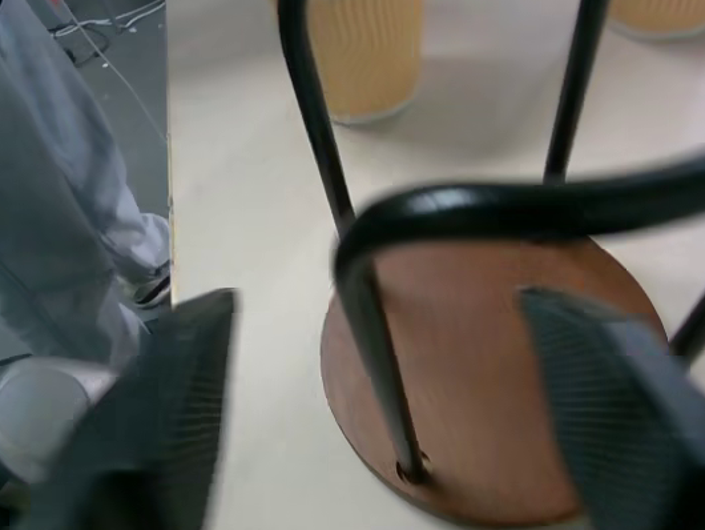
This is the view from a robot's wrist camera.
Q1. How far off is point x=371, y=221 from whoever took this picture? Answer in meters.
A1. 0.063 meters

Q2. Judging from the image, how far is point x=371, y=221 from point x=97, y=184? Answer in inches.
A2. 32.3 inches

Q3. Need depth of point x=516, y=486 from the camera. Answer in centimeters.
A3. 14.7 centimeters

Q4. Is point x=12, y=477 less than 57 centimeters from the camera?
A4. Yep

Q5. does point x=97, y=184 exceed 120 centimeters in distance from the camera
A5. Nope

